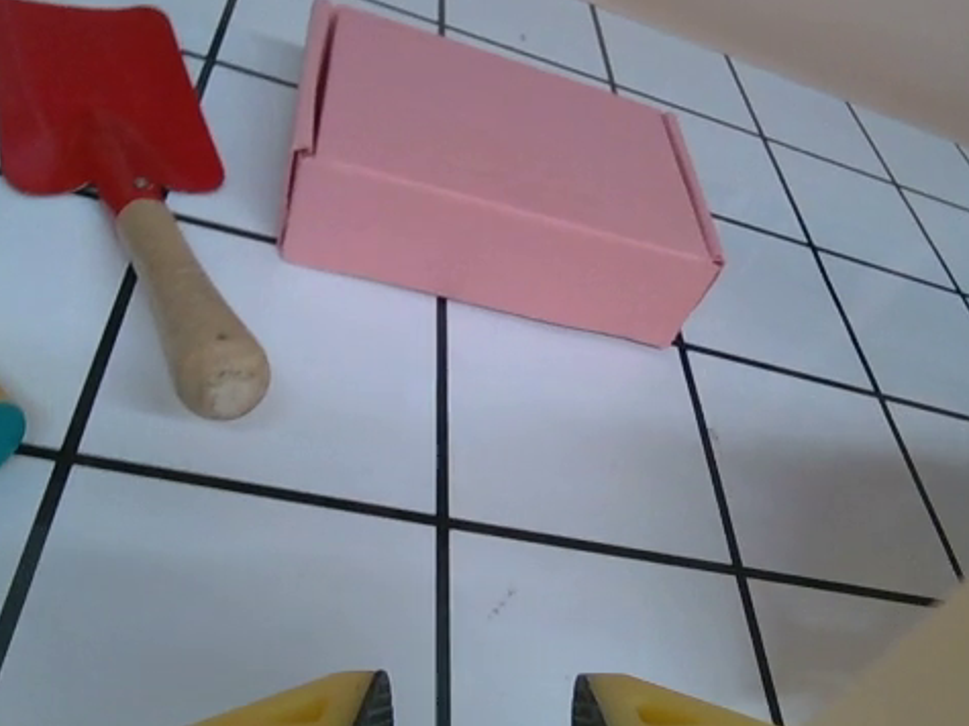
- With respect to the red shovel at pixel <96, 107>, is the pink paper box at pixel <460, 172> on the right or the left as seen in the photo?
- Right
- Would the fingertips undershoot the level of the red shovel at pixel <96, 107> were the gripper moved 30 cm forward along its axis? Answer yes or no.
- No
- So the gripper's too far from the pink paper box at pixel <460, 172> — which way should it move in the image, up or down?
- Up
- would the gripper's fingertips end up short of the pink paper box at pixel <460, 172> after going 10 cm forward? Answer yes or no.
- Yes
